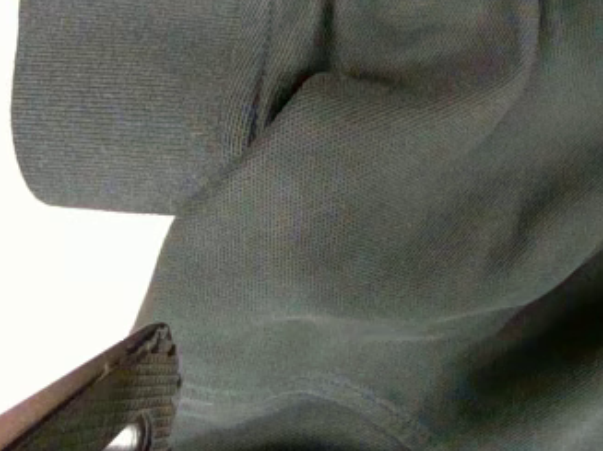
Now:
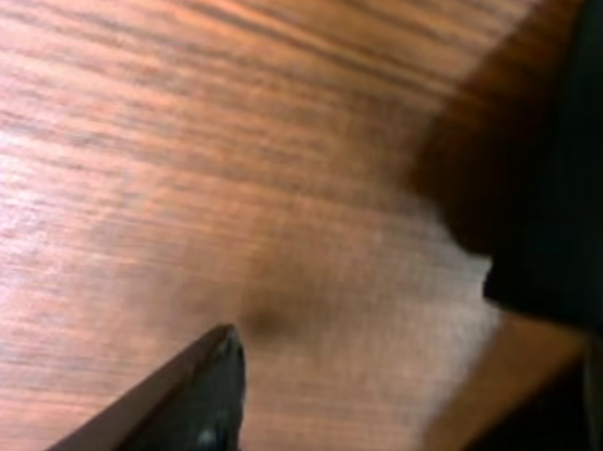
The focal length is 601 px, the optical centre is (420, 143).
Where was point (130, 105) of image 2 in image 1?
out of view
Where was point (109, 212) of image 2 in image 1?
out of view
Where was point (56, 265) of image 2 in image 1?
out of view
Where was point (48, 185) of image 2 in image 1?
out of view
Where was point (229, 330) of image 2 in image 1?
on the gripper
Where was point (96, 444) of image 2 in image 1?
on the gripper
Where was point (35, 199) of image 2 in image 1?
out of view
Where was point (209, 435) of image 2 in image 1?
on the gripper
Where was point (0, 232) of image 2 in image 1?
out of view
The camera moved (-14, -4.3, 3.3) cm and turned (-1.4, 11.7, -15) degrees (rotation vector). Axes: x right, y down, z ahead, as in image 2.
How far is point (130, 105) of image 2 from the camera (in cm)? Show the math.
In image 1: out of view, so can't triangulate
Depth ≈ 8.4 cm
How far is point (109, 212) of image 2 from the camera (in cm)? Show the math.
In image 1: out of view, so can't triangulate
Depth ≈ 8.9 cm
